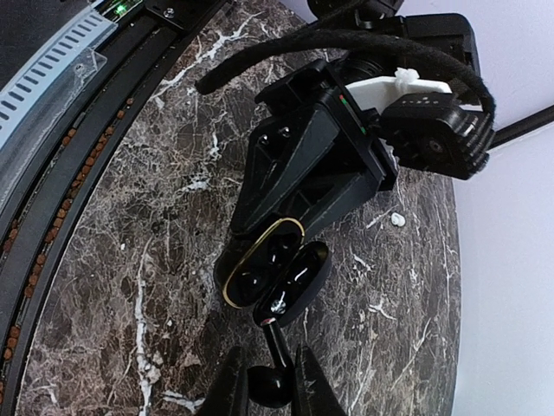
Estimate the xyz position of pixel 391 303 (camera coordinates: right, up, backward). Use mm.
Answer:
(178, -137, -391)

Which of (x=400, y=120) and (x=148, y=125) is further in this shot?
(x=148, y=125)

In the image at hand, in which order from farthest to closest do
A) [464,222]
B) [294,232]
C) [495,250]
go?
1. [464,222]
2. [495,250]
3. [294,232]

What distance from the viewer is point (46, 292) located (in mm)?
168

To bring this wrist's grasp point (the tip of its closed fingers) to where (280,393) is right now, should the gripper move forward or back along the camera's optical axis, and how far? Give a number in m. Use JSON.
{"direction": "back", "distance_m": 0.028}

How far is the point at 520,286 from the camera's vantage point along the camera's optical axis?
1.536 ft

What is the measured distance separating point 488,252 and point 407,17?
628mm

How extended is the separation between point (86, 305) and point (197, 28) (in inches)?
13.31

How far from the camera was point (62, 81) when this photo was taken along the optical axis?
20.8 centimetres

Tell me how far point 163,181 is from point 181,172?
0.068 ft

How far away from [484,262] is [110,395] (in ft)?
2.442

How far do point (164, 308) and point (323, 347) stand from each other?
179 mm

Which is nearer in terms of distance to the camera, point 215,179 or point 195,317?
point 195,317

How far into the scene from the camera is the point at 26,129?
0.181 meters

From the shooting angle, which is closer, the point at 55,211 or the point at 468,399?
the point at 55,211

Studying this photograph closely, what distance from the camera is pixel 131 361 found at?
0.620 ft

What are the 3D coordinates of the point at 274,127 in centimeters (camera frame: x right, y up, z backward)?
(0.4, 4.9, -17.5)

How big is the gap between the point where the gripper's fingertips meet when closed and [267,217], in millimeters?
75

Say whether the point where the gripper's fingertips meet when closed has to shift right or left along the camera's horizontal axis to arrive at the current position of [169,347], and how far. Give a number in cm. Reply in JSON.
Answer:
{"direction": "left", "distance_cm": 8.0}

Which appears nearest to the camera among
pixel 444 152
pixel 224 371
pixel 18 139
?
pixel 224 371

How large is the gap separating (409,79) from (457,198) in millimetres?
729

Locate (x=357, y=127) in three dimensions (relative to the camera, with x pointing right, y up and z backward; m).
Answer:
(0.054, 0.049, -0.168)

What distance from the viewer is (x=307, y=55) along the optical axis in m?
0.454

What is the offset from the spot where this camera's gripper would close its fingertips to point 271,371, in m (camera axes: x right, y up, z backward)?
(0.000, 0.004, 0.016)

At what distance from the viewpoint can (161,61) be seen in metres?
0.284

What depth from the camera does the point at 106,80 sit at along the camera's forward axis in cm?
24.0

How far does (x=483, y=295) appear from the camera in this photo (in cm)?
53.5
